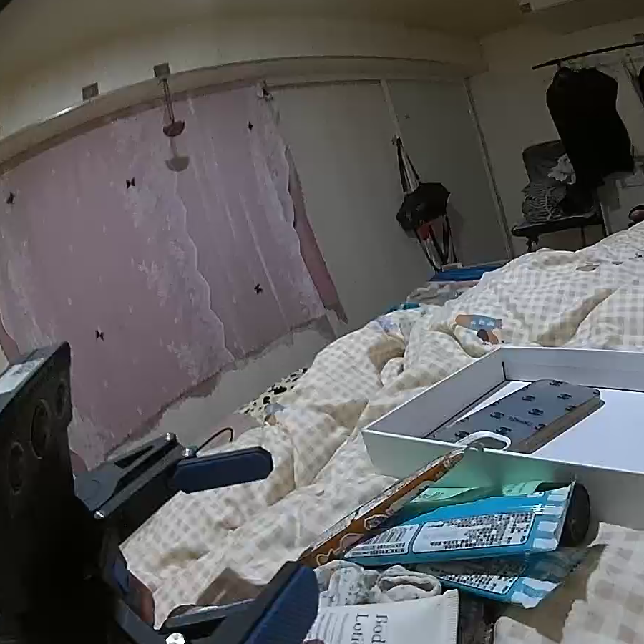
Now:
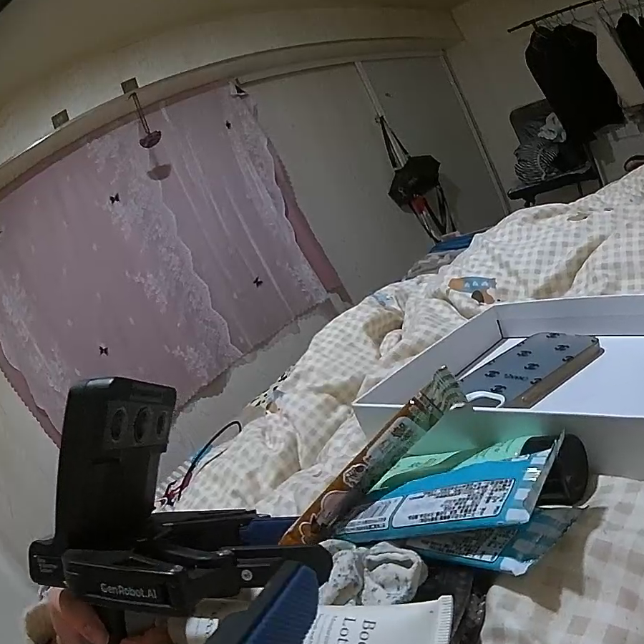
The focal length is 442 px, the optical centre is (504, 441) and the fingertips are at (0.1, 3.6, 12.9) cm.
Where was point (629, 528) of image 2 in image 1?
[629, 571]
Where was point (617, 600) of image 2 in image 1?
[617, 634]
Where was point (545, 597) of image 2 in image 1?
[550, 629]
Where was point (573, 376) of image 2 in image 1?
[574, 425]
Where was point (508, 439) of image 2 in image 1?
[519, 481]
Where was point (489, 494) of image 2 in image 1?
[513, 525]
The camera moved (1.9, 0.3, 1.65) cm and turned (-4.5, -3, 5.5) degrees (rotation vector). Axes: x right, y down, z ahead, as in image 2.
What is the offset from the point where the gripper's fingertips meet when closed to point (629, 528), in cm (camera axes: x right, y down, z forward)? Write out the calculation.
Match in image 1: (629, 571)
Lens distortion: too large to triangulate
Depth by eye ≈ 15.6 cm
Right of the camera ≈ 4.6 cm
Down from the camera ≈ 3.2 cm
Offset = (right, down, depth) - fingertips = (4.6, 3.2, 15.6) - (0.1, 3.6, 12.9) = (4.5, -0.4, 2.7) cm
Would closing now pinch that exact spot? no
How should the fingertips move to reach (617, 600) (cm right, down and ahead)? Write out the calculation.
Match in image 1: (617, 634)
Lens distortion: too large to triangulate
Depth by eye ≈ 13.5 cm
Right of the camera ≈ 3.7 cm
Down from the camera ≈ 5.2 cm
Offset = (right, down, depth) - fingertips = (3.7, 5.2, 13.5) - (0.1, 3.6, 12.9) = (3.6, 1.6, 0.6) cm
Would closing now pinch that exact spot? maybe
